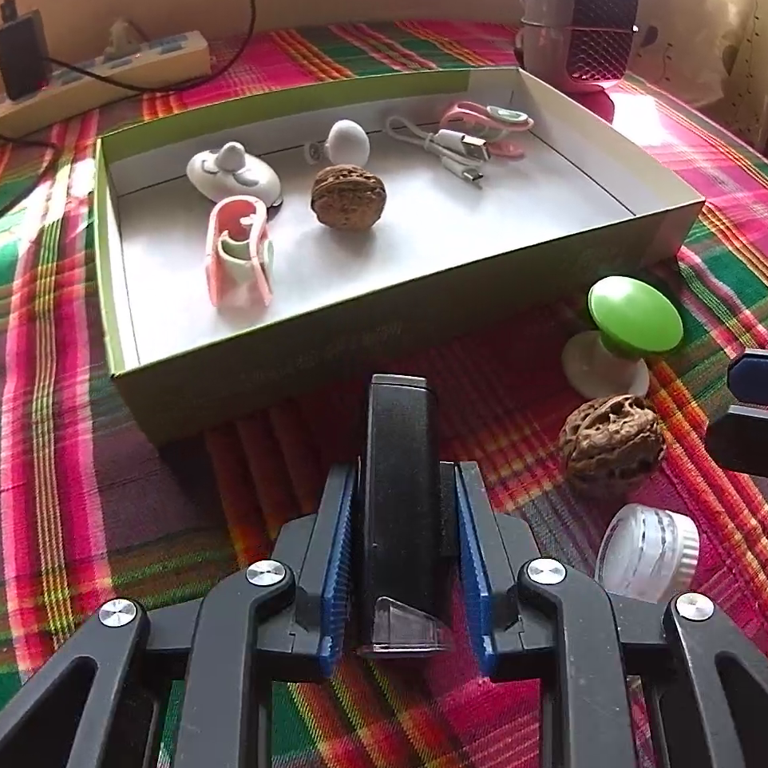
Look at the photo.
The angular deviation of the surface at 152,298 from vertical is 87 degrees.
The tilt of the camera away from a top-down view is 35 degrees.
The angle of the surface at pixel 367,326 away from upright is 1 degree.
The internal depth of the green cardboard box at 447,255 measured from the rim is 0.035 metres.
